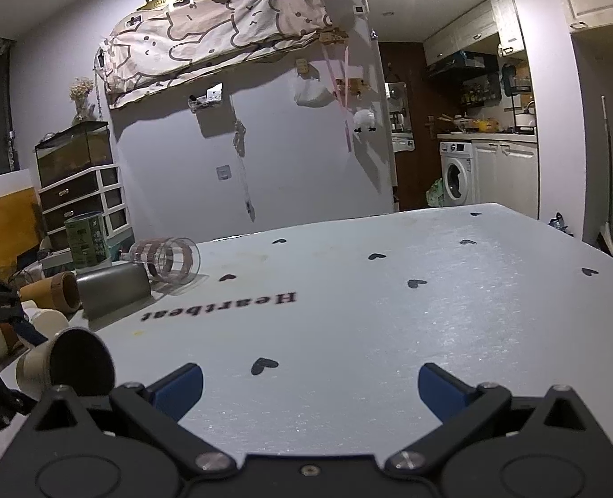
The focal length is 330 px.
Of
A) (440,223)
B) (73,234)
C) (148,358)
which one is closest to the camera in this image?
(148,358)

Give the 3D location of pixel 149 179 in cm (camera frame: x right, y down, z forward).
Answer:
(-66.2, -30.7, 128.0)

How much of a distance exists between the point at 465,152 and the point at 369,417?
2.838 meters

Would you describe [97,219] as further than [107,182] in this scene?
No

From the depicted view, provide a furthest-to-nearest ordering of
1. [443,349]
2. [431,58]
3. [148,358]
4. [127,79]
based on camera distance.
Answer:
[431,58]
[127,79]
[148,358]
[443,349]

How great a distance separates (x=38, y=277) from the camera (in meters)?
1.039

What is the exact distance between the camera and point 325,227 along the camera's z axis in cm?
69.8

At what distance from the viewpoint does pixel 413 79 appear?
9.935 ft

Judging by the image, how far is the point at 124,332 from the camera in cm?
38.3

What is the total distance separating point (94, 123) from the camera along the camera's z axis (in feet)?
3.579

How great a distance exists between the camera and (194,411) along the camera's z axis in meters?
0.235

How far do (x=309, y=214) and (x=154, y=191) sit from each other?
0.663 m

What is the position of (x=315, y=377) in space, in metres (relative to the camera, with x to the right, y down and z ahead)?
(0.007, 0.104, 0.258)

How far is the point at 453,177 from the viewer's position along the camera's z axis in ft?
9.358

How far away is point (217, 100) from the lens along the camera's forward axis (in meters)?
1.164

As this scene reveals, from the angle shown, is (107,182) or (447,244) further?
(107,182)

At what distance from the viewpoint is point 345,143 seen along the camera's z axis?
1256 mm

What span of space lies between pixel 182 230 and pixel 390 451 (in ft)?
4.343

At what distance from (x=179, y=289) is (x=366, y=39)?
118.3 centimetres

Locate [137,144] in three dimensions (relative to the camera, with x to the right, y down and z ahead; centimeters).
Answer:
(-70.8, -45.6, 123.1)

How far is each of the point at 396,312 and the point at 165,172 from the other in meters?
1.220

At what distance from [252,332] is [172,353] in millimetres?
91

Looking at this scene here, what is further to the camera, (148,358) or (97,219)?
(97,219)
